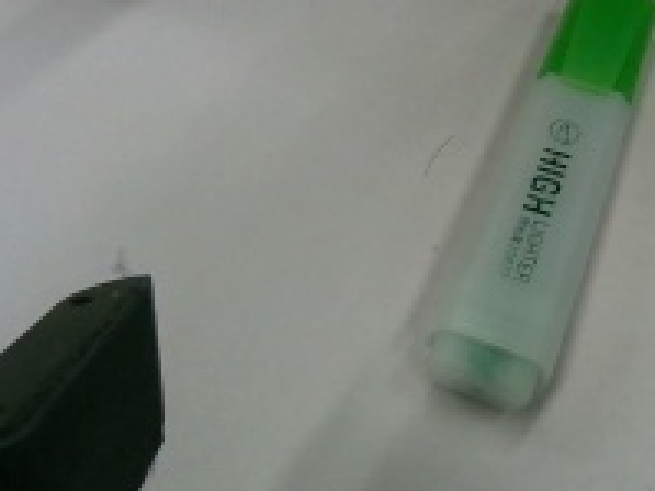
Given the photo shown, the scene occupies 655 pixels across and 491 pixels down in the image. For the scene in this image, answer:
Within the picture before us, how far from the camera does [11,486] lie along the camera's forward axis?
0.063 meters

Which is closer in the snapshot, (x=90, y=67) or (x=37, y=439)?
(x=37, y=439)

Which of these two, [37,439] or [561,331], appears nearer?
[37,439]

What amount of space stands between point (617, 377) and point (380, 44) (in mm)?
109

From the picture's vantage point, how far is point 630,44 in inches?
6.77

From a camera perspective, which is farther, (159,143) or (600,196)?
(159,143)

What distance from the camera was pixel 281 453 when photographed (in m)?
0.138

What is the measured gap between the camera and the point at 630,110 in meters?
0.167

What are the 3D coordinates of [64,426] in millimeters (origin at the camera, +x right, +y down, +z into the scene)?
(-26, 18, 71)

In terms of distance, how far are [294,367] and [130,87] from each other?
93mm

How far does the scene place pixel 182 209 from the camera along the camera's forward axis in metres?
0.170

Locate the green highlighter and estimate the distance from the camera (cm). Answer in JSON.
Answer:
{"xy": [538, 242], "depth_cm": 14.3}

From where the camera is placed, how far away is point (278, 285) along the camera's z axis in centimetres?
15.8

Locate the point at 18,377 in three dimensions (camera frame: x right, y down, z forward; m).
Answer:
(-0.031, 0.013, 0.072)

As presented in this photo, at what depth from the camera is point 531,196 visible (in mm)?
149

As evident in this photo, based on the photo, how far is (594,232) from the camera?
0.491 ft

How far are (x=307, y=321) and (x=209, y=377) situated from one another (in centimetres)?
2.3

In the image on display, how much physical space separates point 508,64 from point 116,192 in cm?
10.7
